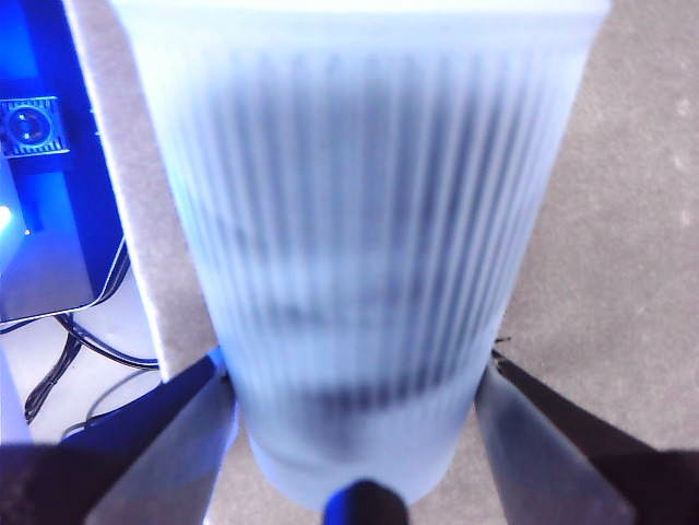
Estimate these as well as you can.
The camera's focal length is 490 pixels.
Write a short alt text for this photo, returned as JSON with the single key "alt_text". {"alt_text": "A pale ribbed cup held between two gripper fingers above a grey-brown surface"}
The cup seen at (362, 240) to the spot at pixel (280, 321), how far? around 22 mm
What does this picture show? A close-up view shows a whitish-blue ribbed cup between the dark fingers of a gripper, with a plain grey-brown surface behind it and black cables and blue-lit equipment at the left.
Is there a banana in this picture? No, there is no banana in the picture.
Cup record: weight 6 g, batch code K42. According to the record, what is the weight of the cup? The cup weighs 6 g.
